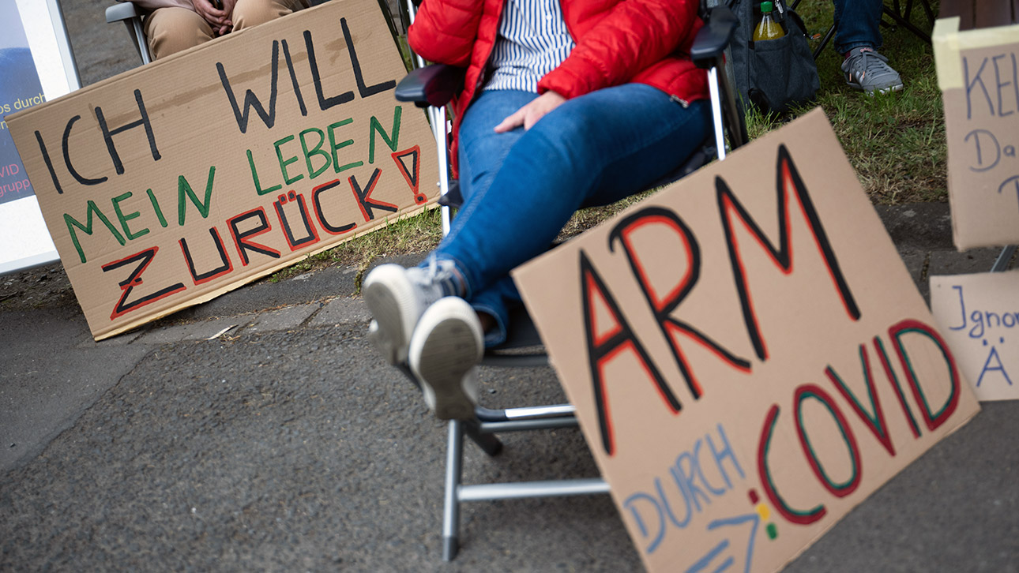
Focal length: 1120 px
Input: Is the foot in sneaker @ (447, 357) or is the chair armrest @ (431, 85) the farther one from the camera?
Output: The chair armrest.
